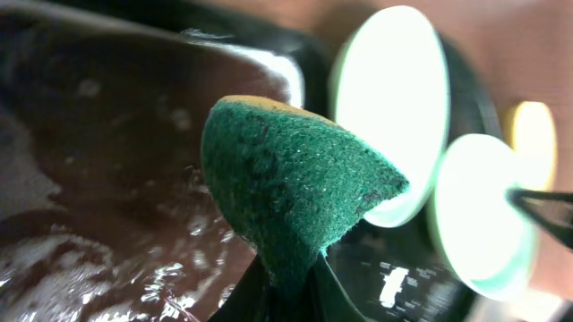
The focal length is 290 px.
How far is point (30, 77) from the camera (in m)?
0.136
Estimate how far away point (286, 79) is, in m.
0.217
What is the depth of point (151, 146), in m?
0.168
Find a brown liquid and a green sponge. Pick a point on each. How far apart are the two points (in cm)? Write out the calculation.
Brown liquid: at (122, 249), depth ≈ 15.9 cm
Green sponge: at (297, 178), depth ≈ 7.7 cm
Offset across the image ≈ 10.4 cm
Depth offset = 15.9 - 7.7 = 8.2 cm
Total distance = sqrt(offset across the image^2 + depth offset^2) = sqrt(10.4^2 + 8.2^2) = 13.2 cm
